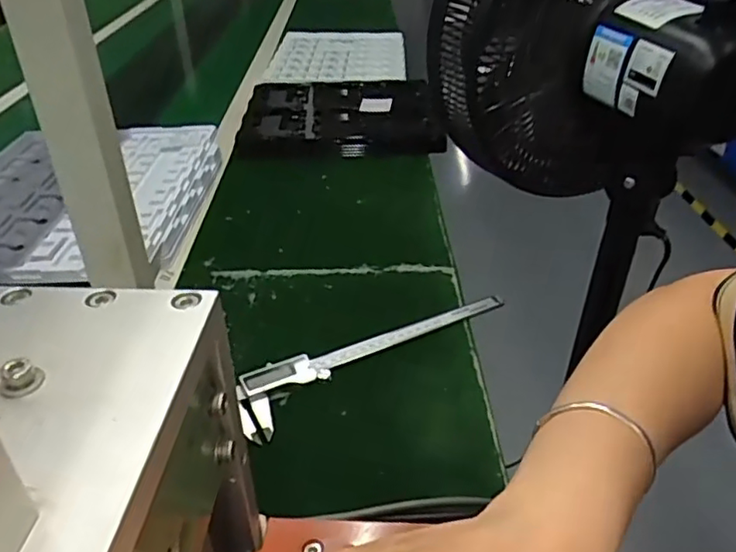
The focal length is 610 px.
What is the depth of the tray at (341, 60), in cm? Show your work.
Edge pixels: (272, 58), (405, 58)
Physical size ≈ 28.7 cm
Size in the image = 405 − 272 = 133 px
Distance from the camera = focal length × physical size / size in the image = 610 × 28.7 / 133 = 131.6 cm
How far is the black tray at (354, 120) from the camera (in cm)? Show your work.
Edge pixels: (236, 141), (445, 136)
Physical size ≈ 34.3 cm
Size in the image = √((445 − 236)² + (141 − 136)²) = 209 px
Distance from the camera = focal length × physical size / size in the image = 610 × 34.3 / 209 = 100.1 cm
